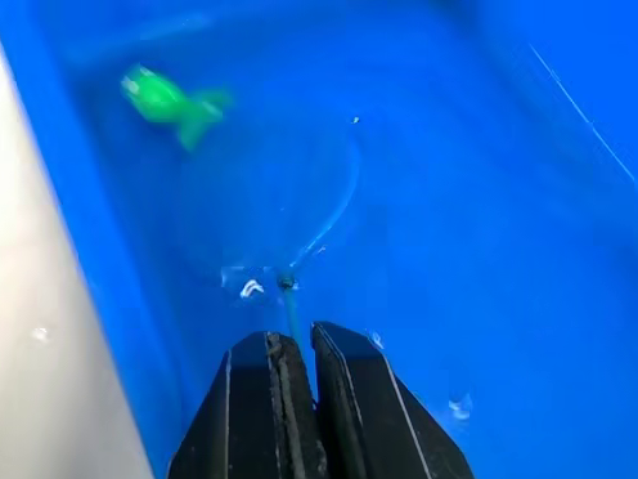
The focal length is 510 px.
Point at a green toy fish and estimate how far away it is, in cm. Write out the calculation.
Location: (158, 101)
Edge pixels: (135, 67), (211, 124)
Size in the image = √((211 - 135)² + (124 - 67)²) = 95 px
True size ≈ 3.3 cm
Depth = focal length · true size / size in the image = 510 · 3.3 / 95 = 17.7 cm
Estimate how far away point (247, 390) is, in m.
0.070
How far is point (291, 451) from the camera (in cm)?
6.3
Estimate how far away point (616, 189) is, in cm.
18.9
